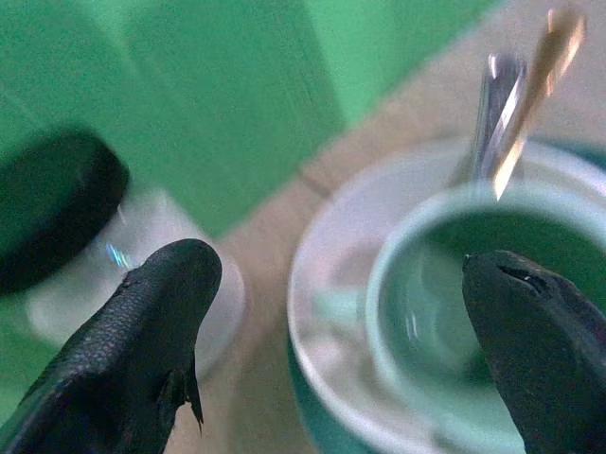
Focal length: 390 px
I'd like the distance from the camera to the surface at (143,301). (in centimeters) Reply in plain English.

Measured from the camera, the surface at (143,301) is 6.8cm away.

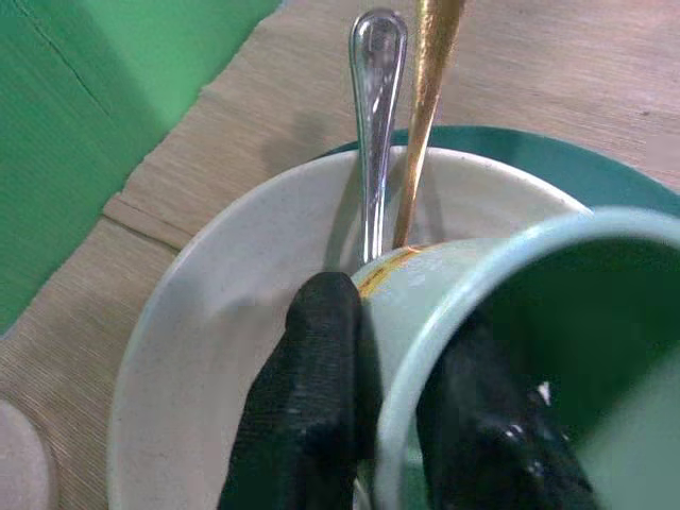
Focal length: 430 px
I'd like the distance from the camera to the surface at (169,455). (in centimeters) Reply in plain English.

Measured from the camera, the surface at (169,455) is 13.1cm away.

